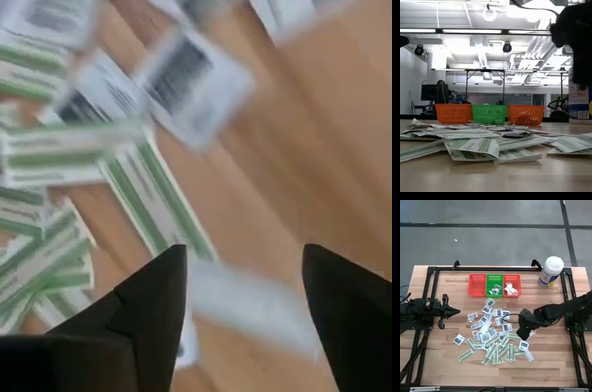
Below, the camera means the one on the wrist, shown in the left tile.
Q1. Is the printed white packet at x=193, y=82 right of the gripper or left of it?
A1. left

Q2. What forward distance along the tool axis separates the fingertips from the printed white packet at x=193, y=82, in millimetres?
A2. 108

